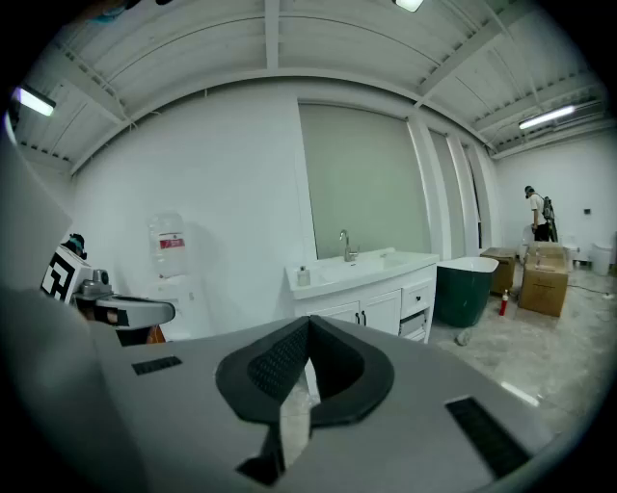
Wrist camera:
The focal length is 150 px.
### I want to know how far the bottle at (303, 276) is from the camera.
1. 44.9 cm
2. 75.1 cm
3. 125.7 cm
2. 75.1 cm

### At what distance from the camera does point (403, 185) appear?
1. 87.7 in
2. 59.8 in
2. 59.8 in

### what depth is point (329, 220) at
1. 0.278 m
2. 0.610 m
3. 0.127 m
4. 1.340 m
4. 1.340 m

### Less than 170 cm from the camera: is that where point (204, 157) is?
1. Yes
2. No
1. Yes

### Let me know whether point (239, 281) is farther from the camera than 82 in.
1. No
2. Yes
1. No

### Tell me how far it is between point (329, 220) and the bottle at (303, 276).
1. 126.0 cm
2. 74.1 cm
2. 74.1 cm

